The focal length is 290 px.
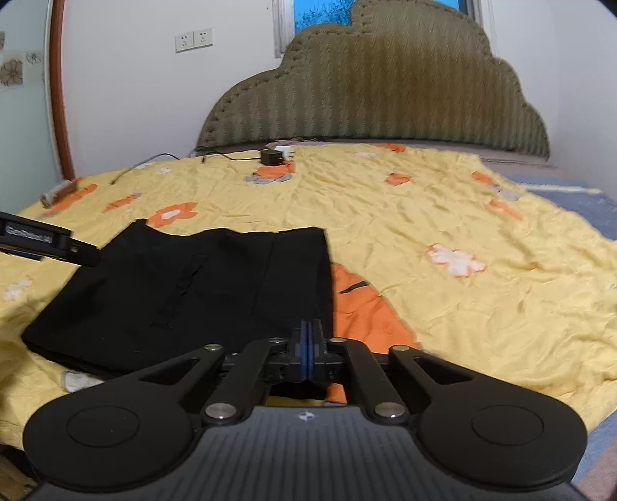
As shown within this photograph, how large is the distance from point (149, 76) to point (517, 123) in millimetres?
1979

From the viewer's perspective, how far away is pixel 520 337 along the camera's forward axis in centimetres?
18.3

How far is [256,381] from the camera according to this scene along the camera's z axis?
7.1 centimetres

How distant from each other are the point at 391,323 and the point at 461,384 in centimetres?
15.1

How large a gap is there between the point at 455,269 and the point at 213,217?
325mm

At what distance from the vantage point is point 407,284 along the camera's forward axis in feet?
0.827

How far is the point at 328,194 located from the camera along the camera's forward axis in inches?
17.98

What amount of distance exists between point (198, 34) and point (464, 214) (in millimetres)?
1274

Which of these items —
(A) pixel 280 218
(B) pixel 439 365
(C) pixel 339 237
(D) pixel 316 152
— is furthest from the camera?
(D) pixel 316 152

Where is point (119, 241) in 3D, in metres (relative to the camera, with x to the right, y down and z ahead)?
(-0.238, -0.025, 0.306)

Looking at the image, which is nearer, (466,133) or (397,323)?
(397,323)

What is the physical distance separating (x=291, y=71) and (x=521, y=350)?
124.0cm

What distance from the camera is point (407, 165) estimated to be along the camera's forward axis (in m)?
0.631

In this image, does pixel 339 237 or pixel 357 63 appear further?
pixel 357 63

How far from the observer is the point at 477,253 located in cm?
28.9

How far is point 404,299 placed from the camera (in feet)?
0.770

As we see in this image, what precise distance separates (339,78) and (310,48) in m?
0.183

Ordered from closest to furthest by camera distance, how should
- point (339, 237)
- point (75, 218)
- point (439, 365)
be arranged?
point (439, 365)
point (339, 237)
point (75, 218)

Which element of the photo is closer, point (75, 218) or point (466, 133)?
point (75, 218)

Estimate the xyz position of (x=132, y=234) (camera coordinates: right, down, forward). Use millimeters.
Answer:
(-226, -35, 319)

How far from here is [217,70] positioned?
999 millimetres

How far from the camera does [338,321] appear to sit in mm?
219

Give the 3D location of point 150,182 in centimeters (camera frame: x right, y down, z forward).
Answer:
(-38.5, -19.1, 60.6)
